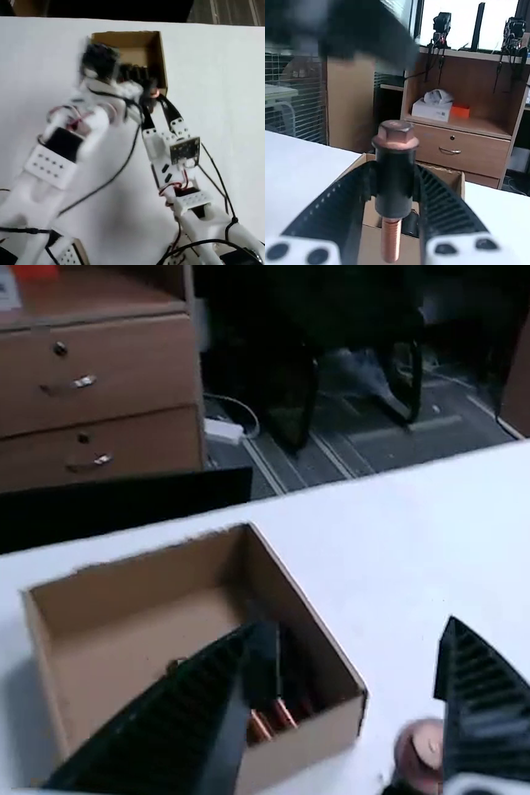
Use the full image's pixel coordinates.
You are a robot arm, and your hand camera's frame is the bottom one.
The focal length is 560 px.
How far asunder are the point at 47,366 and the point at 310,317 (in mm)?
625

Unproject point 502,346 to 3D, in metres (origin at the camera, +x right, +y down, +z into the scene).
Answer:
(0.741, -0.573, 1.713)

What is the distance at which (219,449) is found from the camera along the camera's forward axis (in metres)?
1.350

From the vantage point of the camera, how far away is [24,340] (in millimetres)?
841

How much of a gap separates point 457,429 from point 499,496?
3.492ft

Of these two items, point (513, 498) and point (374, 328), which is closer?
point (513, 498)

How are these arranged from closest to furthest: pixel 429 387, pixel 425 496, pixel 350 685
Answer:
pixel 350 685, pixel 425 496, pixel 429 387

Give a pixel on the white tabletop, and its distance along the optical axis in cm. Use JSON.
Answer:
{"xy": [526, 519], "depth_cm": 44.4}

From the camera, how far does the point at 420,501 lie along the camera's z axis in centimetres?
45.5

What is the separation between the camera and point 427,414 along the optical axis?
1500 millimetres

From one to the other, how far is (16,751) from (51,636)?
0.219 feet

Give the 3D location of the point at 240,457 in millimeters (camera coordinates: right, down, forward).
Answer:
(-59, -171, 1329)

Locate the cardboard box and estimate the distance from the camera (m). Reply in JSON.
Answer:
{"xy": [135, 617], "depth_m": 0.363}

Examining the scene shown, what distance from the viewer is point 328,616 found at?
372 millimetres

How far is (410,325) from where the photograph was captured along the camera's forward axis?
1.296 meters

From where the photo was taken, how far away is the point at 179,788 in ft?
0.269

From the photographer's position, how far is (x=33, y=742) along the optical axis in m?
0.308

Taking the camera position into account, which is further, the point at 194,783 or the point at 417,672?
the point at 417,672

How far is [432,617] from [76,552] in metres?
0.253
